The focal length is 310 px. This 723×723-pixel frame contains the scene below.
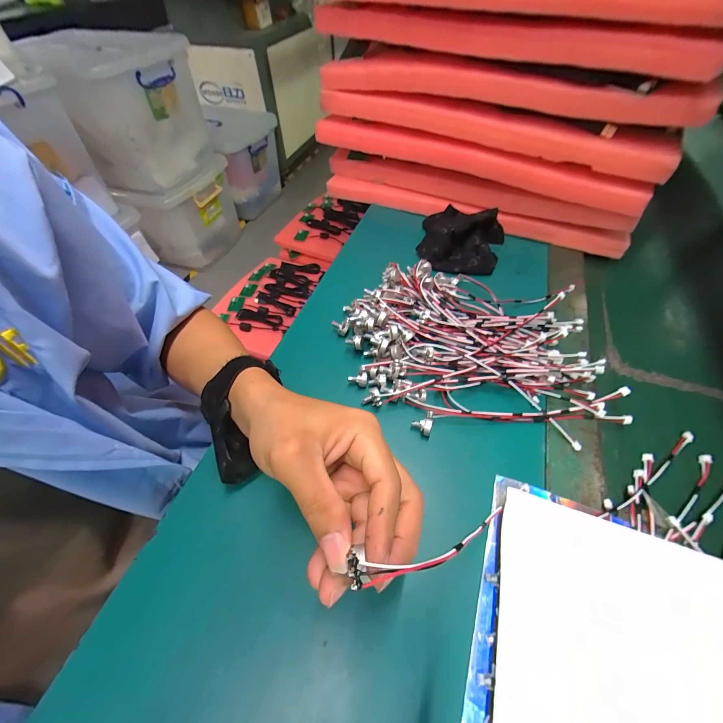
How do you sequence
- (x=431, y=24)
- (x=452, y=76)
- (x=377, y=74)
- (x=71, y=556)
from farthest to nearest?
1. (x=377, y=74)
2. (x=452, y=76)
3. (x=431, y=24)
4. (x=71, y=556)

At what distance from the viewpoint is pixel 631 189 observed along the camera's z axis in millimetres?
382

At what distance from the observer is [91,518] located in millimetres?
236

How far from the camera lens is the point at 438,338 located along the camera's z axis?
13.74 inches

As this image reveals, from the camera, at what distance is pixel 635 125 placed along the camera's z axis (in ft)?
1.157

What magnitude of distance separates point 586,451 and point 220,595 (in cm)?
36.7

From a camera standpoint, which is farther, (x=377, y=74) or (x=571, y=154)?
(x=377, y=74)

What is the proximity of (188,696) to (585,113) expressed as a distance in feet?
2.219

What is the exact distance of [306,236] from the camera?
117.8 cm

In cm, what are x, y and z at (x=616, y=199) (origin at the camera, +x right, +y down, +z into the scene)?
(32.7, -20.8, 39.8)

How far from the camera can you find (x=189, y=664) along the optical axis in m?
0.248

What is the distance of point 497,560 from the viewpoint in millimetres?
243

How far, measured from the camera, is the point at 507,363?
0.331m

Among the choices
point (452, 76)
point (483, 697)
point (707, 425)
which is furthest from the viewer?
point (452, 76)

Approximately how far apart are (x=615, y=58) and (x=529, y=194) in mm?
144

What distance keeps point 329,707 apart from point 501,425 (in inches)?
10.94

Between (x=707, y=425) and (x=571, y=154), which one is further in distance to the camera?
(x=571, y=154)

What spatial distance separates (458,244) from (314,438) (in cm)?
36.0

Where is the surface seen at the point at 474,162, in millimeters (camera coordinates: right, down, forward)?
(162, -286, 444)

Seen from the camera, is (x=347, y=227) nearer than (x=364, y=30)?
No

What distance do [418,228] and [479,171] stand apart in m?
0.115

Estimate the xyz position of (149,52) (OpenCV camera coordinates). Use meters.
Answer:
(-0.734, -1.072, 1.074)

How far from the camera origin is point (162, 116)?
1.147 m
